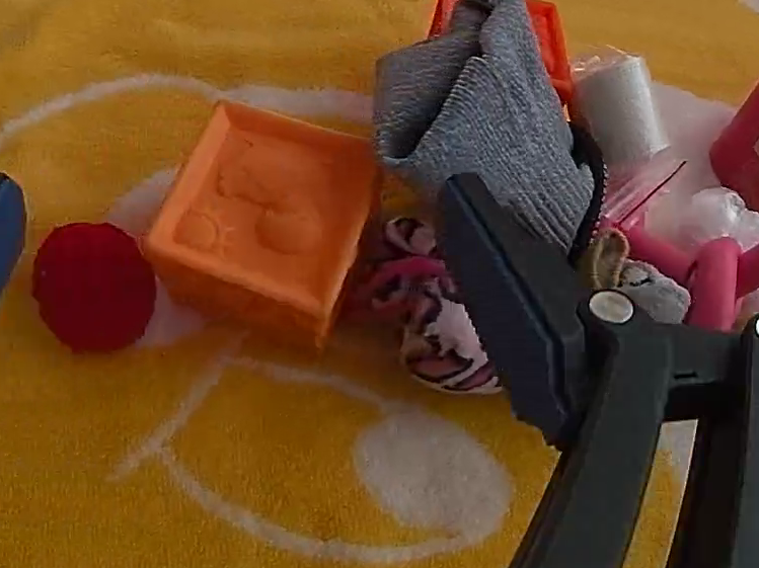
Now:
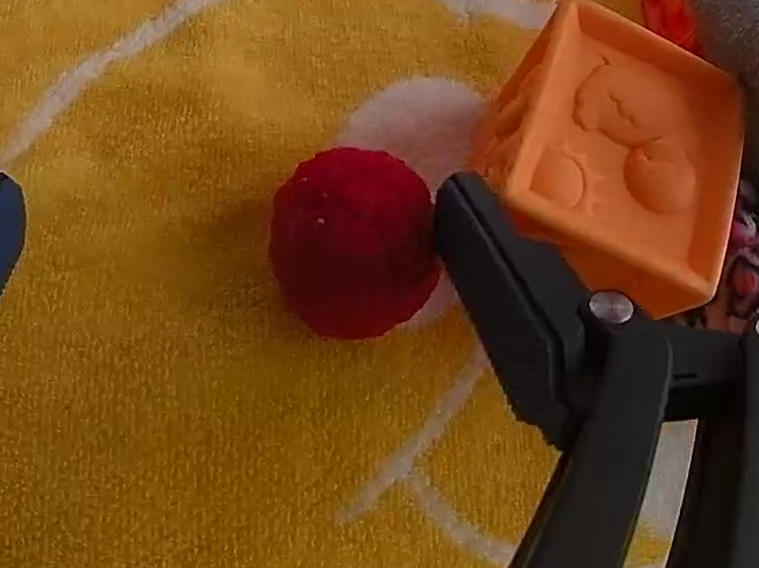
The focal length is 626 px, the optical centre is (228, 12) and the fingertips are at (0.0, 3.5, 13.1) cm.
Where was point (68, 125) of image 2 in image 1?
out of view
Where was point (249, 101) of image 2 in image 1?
[50, 193]
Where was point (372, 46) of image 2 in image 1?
[148, 144]
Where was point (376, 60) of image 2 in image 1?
[149, 154]
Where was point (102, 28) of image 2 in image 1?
out of view
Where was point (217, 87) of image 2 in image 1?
[28, 184]
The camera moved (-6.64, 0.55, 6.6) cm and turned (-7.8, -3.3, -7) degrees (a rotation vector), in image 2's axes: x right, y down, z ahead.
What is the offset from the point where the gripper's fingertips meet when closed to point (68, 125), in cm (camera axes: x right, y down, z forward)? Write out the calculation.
Same point in image 1: out of view, so can't triangulate
Estimated depth ≈ 15.7 cm
Right of the camera = (x − centre x) × depth ÷ focal length = (68 − 228) × 15.7 ÷ 626 = -4.0 cm
Down from the camera = (y − centre y) × depth ÷ focal length = (125 − 12) × 15.7 ÷ 626 = 2.8 cm
Offset = (right, down, depth) − fingertips = (-4.0, 2.8, 15.7) − (0.0, 3.5, 13.1) = (-4.0, -0.7, 2.6) cm
Would the fingertips close on that exact spot? no
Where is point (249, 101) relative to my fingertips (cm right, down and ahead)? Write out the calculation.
Same point in image 1: (50, 193)
Lens distortion: too large to triangulate
Estimated depth ≈ 16.7 cm
Right of the camera = (x − centre x) × depth ÷ focal length = (249 − 228) × 16.7 ÷ 626 = 0.6 cm
Down from the camera = (y − centre y) × depth ÷ focal length = (101 − 12) × 16.7 ÷ 626 = 2.4 cm
Offset = (right, down, depth) − fingertips = (0.6, 2.4, 16.7) − (0.0, 3.5, 13.1) = (0.6, -1.1, 3.6) cm
Would the fingertips close on that exact spot? no
